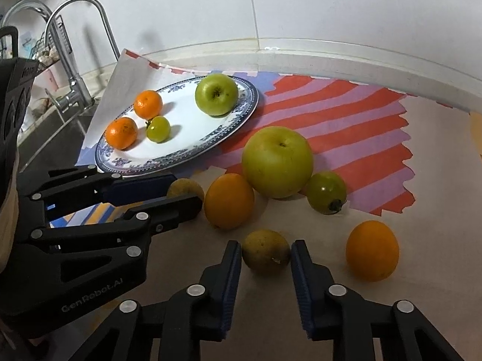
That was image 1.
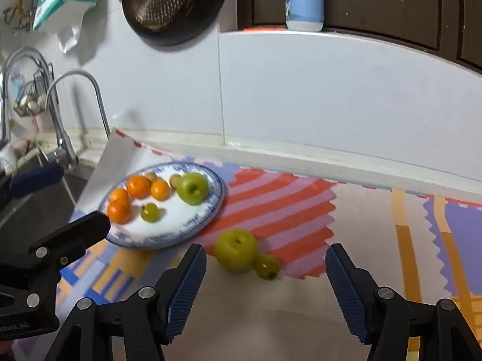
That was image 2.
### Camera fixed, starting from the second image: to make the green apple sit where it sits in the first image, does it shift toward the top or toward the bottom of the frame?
Toward the top.

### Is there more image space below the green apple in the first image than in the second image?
Yes.

